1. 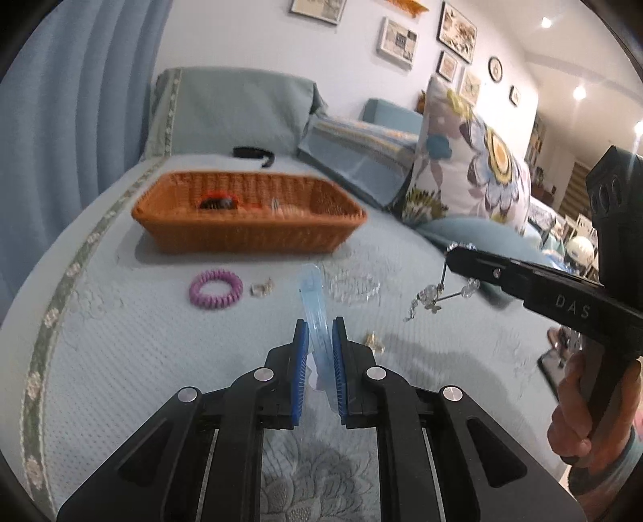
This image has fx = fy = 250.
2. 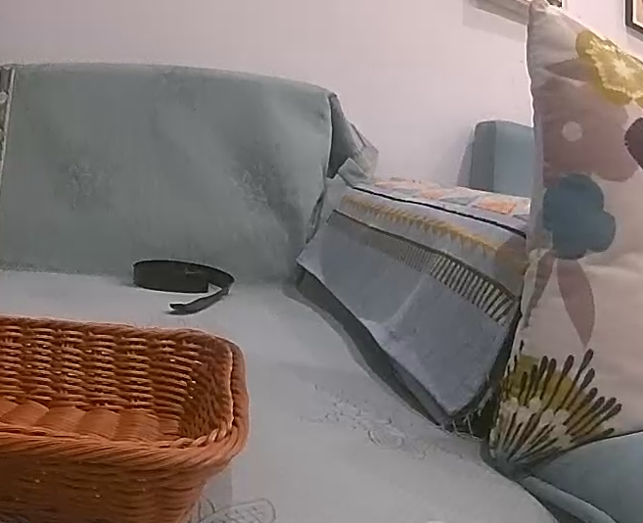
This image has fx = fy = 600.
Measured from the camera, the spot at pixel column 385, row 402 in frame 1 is 0.064 m away.
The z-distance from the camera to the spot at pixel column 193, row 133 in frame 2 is 1.195 m.
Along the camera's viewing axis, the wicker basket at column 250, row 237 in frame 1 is 0.272 m out.
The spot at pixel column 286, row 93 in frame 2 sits 1.270 m from the camera.
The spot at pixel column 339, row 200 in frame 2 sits 1.196 m from the camera.
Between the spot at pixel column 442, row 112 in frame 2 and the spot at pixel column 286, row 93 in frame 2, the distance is 0.439 m.
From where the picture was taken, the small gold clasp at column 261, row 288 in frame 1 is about 0.250 m away.
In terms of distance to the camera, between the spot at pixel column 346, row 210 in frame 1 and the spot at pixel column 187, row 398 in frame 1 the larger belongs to the spot at pixel column 346, row 210 in frame 1.
